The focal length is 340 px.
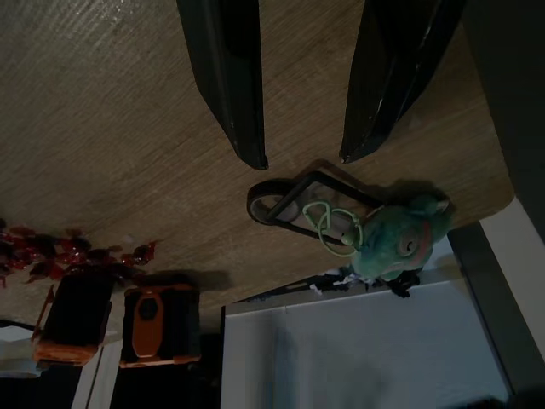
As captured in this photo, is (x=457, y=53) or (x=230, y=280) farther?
(x=230, y=280)

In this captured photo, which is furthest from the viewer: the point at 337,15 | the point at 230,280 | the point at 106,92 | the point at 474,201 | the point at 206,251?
the point at 230,280

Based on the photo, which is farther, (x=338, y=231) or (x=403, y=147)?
(x=338, y=231)

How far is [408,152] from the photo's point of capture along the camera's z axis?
9.90 inches

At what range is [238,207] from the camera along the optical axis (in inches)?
12.00

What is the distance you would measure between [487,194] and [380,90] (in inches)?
10.90

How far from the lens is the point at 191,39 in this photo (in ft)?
0.22

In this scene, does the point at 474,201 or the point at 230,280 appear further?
the point at 230,280

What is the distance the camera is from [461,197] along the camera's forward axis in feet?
0.99

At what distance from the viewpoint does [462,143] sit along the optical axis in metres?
0.25

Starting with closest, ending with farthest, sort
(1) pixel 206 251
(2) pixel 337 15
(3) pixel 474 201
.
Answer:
(2) pixel 337 15 < (3) pixel 474 201 < (1) pixel 206 251

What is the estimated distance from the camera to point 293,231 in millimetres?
341

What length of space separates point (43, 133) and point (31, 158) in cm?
3.3

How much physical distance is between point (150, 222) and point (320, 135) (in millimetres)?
181

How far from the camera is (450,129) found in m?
0.24

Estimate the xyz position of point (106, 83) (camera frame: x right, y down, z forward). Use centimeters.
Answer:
(-9.8, -7.2, 20.0)

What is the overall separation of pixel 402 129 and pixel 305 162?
7.1 cm

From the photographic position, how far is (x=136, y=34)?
0.18 m

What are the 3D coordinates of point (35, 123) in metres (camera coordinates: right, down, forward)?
(-0.155, -0.054, 0.222)

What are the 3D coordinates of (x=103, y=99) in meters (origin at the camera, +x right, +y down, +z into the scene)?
(-0.104, -0.065, 0.208)

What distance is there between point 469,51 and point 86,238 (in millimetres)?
350

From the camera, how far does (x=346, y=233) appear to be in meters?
0.30
